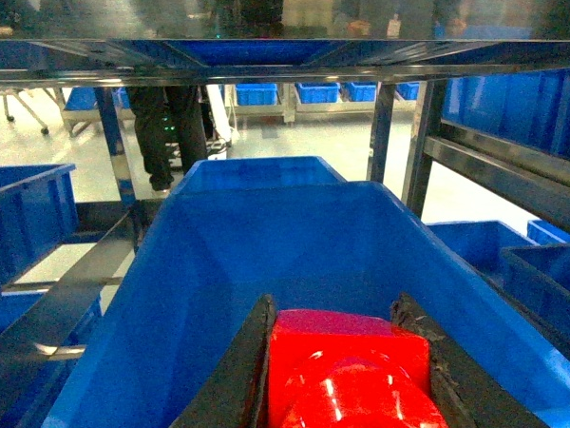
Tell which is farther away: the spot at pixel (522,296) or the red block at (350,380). The spot at pixel (522,296).
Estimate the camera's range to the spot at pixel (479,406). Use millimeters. Maybe 63mm.
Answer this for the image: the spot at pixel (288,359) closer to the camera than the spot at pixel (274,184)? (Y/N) Y
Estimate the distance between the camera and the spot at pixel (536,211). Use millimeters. Close to 602mm.
